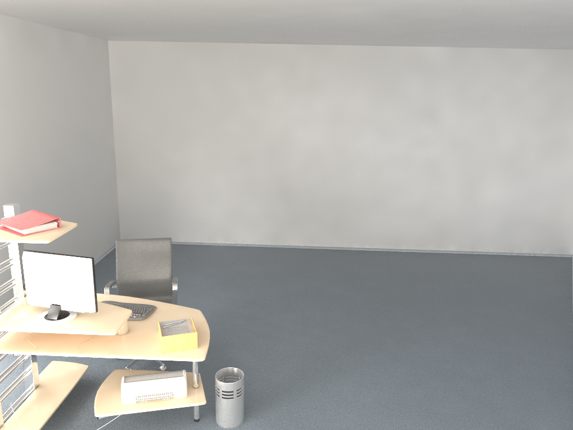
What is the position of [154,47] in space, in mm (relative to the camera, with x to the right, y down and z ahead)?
(-1880, -2381, 7051)

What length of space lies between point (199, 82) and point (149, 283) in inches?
146

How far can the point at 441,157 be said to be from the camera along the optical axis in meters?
7.27

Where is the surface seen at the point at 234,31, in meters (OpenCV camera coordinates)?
(-0.57, -2.04, 5.51)

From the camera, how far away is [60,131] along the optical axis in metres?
5.77

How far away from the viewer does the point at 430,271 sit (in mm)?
6810

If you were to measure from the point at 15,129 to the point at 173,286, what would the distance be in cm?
235

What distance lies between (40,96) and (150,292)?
2554mm

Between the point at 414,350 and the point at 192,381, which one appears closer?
the point at 192,381

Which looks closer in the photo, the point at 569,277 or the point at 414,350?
the point at 414,350

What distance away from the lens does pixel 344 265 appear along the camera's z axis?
695 centimetres

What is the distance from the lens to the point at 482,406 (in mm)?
3899

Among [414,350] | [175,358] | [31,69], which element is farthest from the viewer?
[31,69]

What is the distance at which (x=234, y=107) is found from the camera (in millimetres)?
7212

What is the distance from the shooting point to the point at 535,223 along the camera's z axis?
746 centimetres

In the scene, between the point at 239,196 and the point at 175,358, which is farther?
the point at 239,196

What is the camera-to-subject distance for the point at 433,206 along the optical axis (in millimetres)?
7456

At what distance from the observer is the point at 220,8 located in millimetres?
3933

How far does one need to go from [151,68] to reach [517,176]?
5.55 metres

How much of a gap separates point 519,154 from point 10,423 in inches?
272

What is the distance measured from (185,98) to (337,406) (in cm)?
498

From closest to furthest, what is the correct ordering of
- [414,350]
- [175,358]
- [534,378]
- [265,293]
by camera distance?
[175,358] < [534,378] < [414,350] < [265,293]

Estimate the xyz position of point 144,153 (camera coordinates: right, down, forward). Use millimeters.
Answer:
(-2132, -926, 7430)
